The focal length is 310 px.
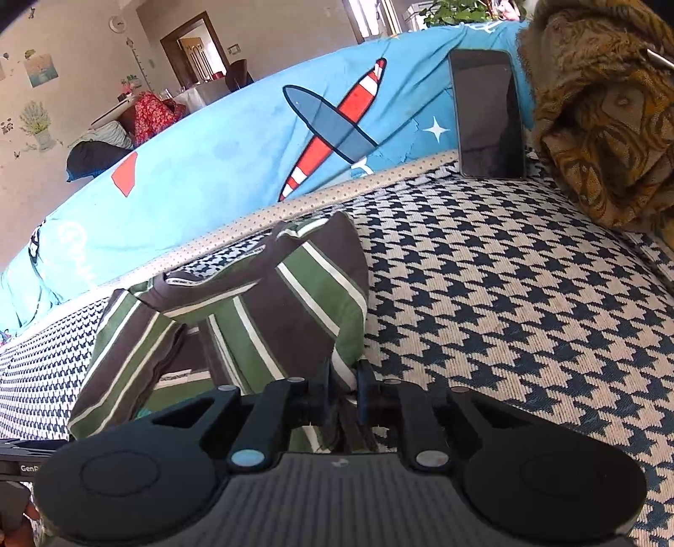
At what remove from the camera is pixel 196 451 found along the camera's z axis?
54mm

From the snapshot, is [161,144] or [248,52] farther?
[248,52]

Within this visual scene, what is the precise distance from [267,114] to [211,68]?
14.913ft

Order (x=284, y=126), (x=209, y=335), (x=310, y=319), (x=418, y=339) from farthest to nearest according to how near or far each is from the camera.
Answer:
1. (x=284, y=126)
2. (x=209, y=335)
3. (x=310, y=319)
4. (x=418, y=339)

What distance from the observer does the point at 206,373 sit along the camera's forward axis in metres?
0.218

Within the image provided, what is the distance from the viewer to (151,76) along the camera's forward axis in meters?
2.393

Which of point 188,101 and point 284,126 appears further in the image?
point 188,101

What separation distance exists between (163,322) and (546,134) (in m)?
0.364

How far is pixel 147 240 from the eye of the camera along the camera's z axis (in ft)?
1.318

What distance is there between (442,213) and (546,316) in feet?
0.459

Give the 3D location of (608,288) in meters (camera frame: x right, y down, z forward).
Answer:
(0.178, -0.002, 0.150)

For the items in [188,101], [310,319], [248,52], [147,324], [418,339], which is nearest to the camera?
[418,339]

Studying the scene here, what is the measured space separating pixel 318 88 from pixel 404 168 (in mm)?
140

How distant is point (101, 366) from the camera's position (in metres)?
0.268

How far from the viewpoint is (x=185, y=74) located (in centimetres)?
321.0

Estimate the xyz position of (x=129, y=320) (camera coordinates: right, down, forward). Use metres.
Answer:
(-0.235, 0.031, 0.295)

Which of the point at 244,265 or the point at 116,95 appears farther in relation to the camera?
the point at 116,95

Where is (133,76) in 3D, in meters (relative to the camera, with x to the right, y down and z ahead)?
(-2.101, -2.203, 2.103)

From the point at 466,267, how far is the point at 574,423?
130 millimetres

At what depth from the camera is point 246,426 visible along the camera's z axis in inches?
2.67

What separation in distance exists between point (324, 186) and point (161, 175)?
0.229 meters

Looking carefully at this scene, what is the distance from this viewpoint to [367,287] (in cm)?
21.1

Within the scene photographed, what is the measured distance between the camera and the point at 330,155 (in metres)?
0.342
